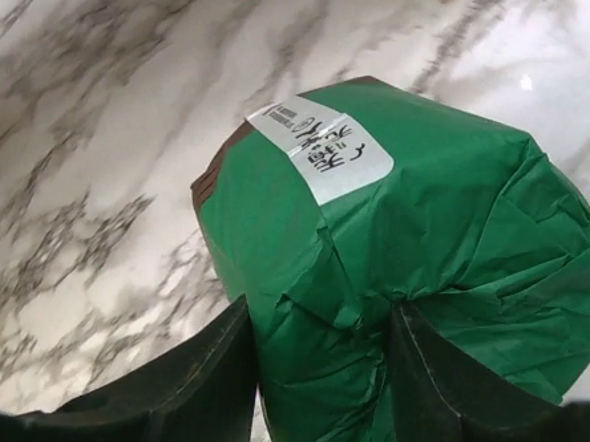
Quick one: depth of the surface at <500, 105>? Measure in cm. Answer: 27.9 centimeters from the camera.
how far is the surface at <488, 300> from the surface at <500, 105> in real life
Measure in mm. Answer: The distance is about 185 millimeters.
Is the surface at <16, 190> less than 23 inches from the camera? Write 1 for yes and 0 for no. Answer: 1
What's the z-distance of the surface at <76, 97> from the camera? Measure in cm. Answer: Close to 41.4 centimeters.
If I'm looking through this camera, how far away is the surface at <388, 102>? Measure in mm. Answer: Around 146 millimeters.
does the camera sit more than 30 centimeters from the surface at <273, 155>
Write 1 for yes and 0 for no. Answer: 0
